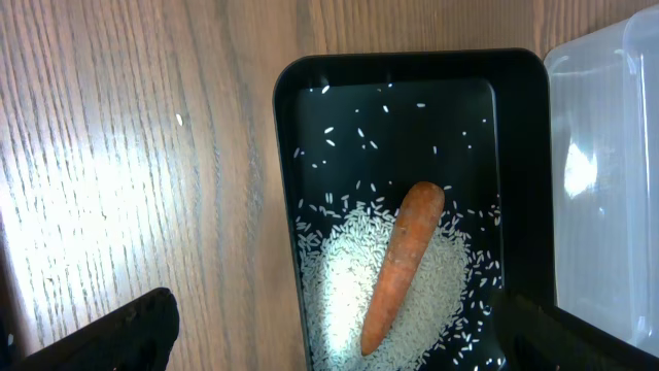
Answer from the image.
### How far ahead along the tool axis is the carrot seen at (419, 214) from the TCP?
12.1 cm

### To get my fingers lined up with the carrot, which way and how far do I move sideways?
5.9 cm to the right

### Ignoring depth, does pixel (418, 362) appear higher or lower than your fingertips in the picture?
lower

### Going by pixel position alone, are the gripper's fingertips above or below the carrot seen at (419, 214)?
below

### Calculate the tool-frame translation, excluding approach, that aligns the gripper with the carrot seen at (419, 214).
5.9 cm to the right, 4.3 cm down

